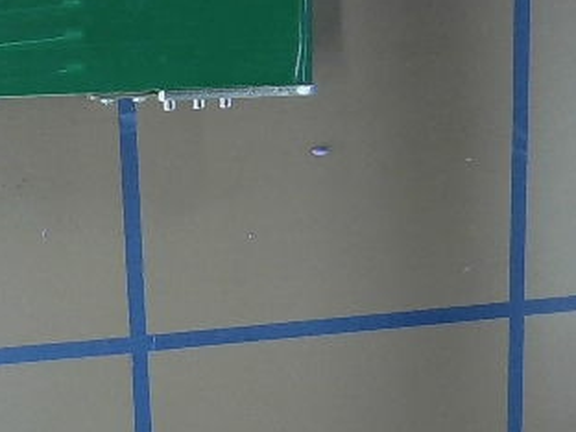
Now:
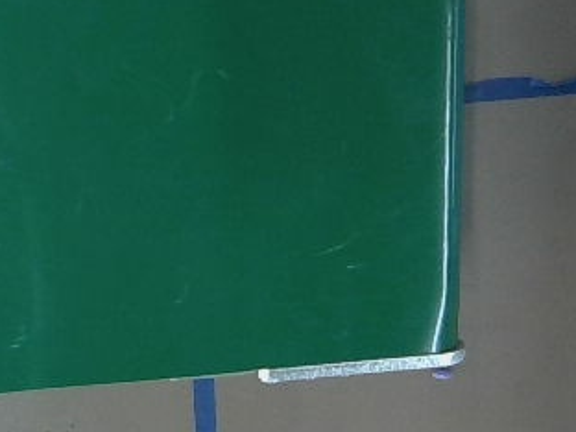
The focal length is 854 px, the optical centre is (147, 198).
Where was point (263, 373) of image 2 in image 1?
[161, 95]
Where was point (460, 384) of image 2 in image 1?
[335, 161]
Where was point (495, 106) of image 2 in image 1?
out of view
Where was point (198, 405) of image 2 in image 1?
[124, 168]
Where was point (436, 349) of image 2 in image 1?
[296, 81]
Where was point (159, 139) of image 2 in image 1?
out of view
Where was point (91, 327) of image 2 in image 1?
[31, 50]
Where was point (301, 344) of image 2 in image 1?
[190, 72]
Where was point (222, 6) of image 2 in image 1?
out of view
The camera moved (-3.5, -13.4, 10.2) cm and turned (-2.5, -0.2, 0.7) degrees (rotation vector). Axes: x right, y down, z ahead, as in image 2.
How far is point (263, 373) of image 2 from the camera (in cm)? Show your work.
Same point in image 1: (161, 95)
Lens distortion: small
Corrected for the turn = (161, 95) rotated by (2.5, 0.2, -0.7) degrees = (163, 57)
Parallax in y = 57 − 373 = -316 px
Pixels from centre = 57 − 198 = -141 px
Depth = (focal length × move down − pixels from centre × move ahead) / parallax = (854 × (-13.4) − (-141) × 10.2) / (-316) = (-11443.6 − (-1438.2)) / (-316) = -10005.4 / (-316) = 31.7 cm
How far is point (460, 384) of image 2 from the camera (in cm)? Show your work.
Same point in image 1: (335, 161)
Lens distortion: small
Corrected for the turn = (335, 161) rotated by (2.5, 0.2, -0.7) degrees = (338, 121)
Parallax in y = 121 − 384 = -263 px
Pixels from centre = 121 − 198 = -77 px
Depth = (focal length × move down − pixels from centre × move ahead) / parallax = (854 × (-13.4) − (-77) × 10.2) / (-263) = (-11443.6 − (-785.4)) / (-263) = -10658.2 / (-263) = 40.5 cm
